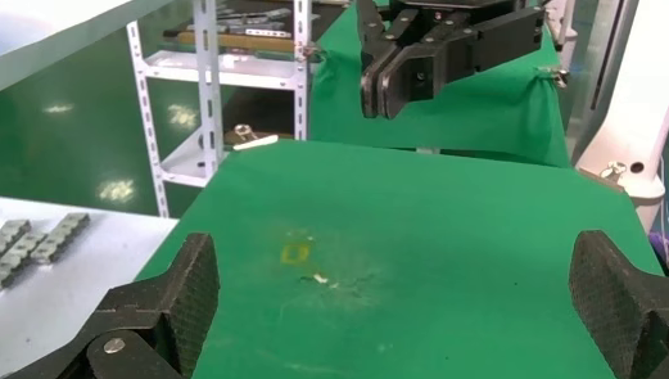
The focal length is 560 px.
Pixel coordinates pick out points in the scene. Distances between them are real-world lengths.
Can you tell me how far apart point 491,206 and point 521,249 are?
9.6 centimetres

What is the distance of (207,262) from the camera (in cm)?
14.8

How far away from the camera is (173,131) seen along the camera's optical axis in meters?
2.622

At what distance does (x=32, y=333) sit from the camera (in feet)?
2.199

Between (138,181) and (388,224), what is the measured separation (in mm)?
1825

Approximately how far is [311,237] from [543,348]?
287 millimetres

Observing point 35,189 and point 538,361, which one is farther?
point 35,189

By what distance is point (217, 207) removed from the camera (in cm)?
71.6

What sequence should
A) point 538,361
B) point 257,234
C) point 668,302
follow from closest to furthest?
point 668,302
point 538,361
point 257,234

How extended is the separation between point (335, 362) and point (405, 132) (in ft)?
2.983

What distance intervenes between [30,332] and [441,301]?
0.489 meters

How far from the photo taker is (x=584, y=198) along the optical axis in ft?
2.503

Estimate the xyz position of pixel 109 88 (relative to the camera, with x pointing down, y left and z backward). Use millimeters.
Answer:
(-544, 1207, -3068)

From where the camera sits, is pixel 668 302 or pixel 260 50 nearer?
pixel 668 302

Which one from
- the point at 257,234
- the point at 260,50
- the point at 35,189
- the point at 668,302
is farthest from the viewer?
the point at 35,189

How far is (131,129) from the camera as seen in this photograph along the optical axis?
8.789 ft

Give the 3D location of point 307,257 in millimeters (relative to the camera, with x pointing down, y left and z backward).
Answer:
(78, 30, -638)

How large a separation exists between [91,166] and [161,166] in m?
0.928

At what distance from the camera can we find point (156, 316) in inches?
4.67

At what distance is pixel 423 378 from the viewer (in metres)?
0.496

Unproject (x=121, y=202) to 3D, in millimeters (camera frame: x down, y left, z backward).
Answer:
(52, 821, -2184)

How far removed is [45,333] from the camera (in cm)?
67.1

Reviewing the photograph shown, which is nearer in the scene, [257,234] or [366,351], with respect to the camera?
[366,351]
